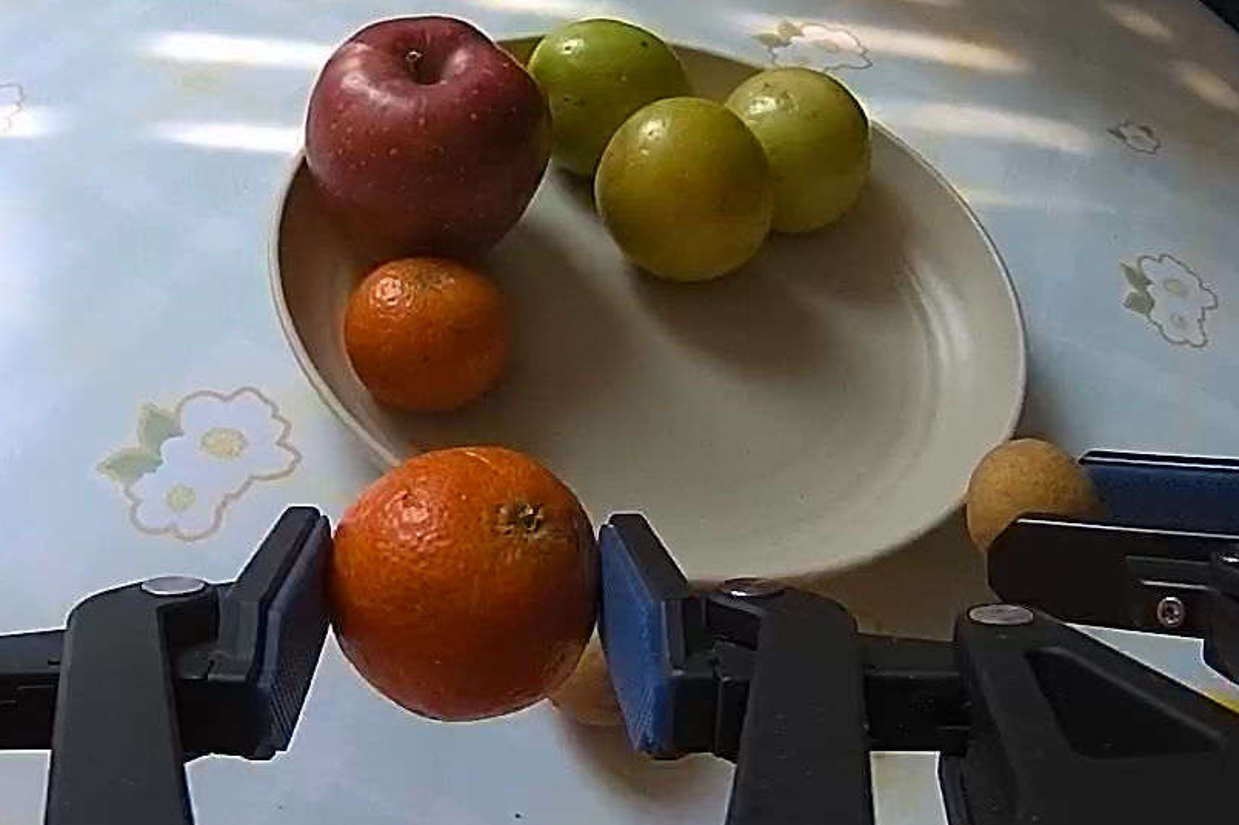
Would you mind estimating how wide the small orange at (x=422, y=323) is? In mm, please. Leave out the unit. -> 37
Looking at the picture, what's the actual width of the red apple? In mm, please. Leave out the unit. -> 59
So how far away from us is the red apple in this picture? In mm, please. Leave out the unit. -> 265
